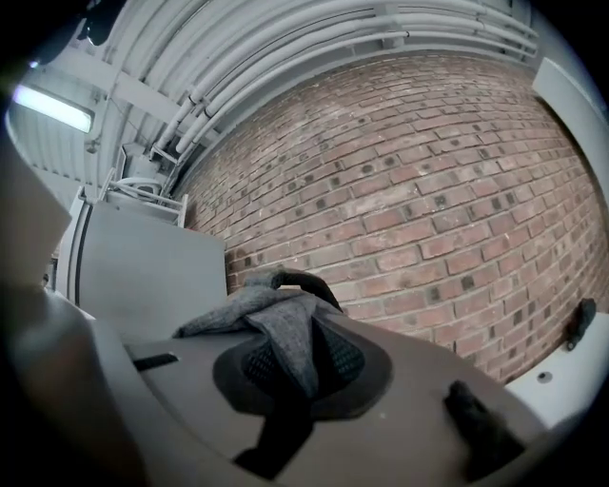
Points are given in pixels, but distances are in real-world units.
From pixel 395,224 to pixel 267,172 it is 575 mm.
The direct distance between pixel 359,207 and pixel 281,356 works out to 426 mm.
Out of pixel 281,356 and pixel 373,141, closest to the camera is pixel 281,356.
